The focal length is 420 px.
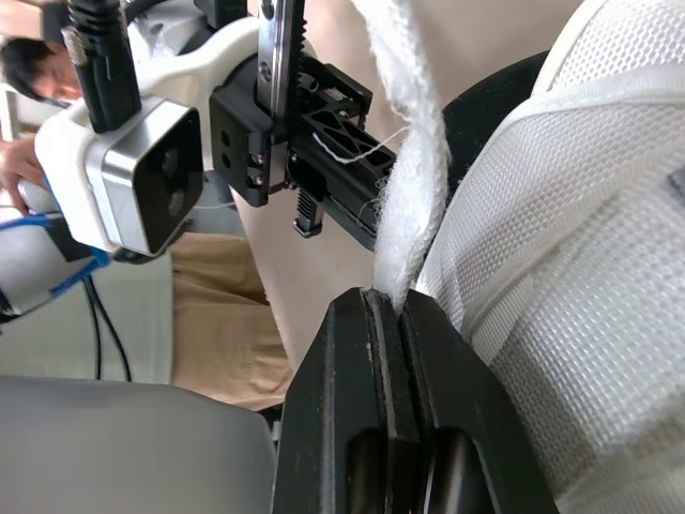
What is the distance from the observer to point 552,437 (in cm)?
6.3

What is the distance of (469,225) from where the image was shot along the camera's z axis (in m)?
0.09

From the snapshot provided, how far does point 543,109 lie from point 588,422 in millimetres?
61

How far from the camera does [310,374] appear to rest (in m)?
0.06

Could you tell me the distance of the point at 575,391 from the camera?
0.204ft

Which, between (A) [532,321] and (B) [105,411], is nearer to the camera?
(A) [532,321]

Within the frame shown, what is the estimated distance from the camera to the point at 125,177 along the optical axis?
0.372ft

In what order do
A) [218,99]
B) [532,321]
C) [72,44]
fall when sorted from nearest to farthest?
[532,321] → [72,44] → [218,99]

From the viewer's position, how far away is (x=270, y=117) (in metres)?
0.14

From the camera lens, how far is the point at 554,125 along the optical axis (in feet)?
0.27

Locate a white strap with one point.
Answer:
(413, 161)

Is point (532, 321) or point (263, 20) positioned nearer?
point (532, 321)

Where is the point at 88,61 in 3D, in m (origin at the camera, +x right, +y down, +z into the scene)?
(-0.066, -0.051, 0.106)

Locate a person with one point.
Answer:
[32, 71]

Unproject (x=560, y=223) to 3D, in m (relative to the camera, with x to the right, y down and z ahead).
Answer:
(0.037, -0.006, 0.071)

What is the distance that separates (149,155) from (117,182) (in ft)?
0.04

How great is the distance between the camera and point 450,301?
0.300ft

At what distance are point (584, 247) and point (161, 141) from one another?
113 millimetres

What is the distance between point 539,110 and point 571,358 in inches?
2.06
